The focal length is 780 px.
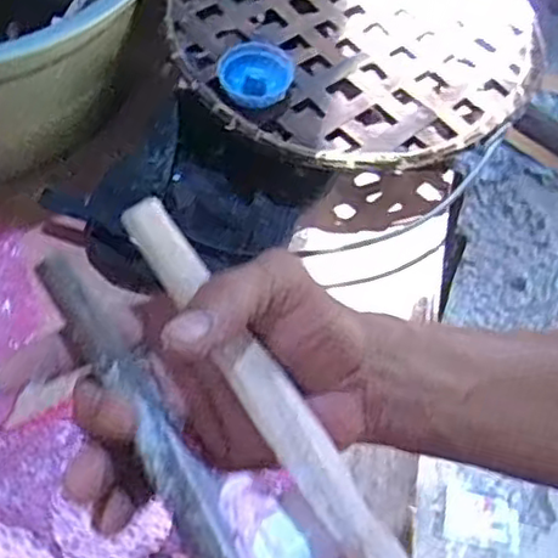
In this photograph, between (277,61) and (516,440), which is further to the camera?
(277,61)

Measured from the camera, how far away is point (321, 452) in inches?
11.99

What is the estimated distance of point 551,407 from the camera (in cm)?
38.4

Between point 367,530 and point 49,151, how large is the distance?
48.3 centimetres

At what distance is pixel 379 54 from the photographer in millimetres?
680

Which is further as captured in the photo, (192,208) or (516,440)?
(192,208)

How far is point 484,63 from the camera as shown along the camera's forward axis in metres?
0.676

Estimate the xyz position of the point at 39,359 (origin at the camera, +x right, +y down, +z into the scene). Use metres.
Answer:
(-0.099, 0.033, 0.322)

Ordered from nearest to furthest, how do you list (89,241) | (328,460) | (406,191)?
(328,460), (89,241), (406,191)

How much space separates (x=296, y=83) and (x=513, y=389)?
361 mm

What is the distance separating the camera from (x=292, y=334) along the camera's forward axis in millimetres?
316

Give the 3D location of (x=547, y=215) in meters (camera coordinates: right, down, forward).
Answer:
(0.576, -0.138, 1.714)

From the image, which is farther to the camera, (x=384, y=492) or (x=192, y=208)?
(x=192, y=208)

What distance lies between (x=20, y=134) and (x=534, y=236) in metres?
1.297

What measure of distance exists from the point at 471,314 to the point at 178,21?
1.107 m

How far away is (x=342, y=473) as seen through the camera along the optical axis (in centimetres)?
30.8

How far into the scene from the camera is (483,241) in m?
1.696

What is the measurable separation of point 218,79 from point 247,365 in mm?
386

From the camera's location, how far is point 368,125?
641 mm

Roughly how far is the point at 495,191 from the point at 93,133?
125.3 cm

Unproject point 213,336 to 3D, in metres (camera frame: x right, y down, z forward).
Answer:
(-0.024, 0.021, 0.285)

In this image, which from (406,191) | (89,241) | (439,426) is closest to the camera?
(439,426)

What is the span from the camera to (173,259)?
311 mm
